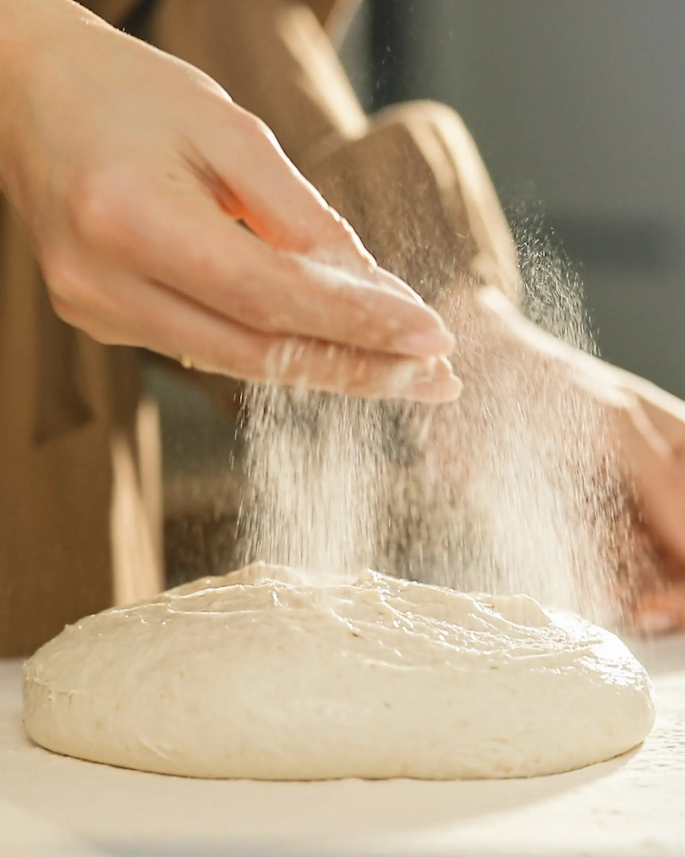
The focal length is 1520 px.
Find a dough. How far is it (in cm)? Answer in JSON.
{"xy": [336, 685], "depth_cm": 42.7}
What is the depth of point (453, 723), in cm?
42.4
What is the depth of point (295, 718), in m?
0.42
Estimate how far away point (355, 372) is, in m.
0.50
